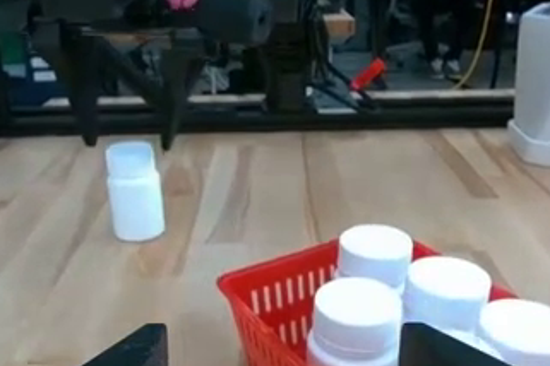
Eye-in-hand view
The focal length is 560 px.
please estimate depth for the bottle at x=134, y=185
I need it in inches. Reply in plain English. The bottle at x=134, y=185 sits 16.4 inches from the camera.
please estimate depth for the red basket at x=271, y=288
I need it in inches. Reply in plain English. The red basket at x=271, y=288 sits 11.5 inches from the camera.
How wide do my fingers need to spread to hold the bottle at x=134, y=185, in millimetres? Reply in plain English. The bottle at x=134, y=185 is roughly 40 millimetres across.
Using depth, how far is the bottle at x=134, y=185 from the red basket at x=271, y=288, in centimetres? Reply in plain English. Between the bottle at x=134, y=185 and the red basket at x=271, y=288, the distance is 17.1 centimetres.
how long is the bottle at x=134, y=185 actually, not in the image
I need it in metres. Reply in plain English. The length of the bottle at x=134, y=185 is about 0.074 metres.
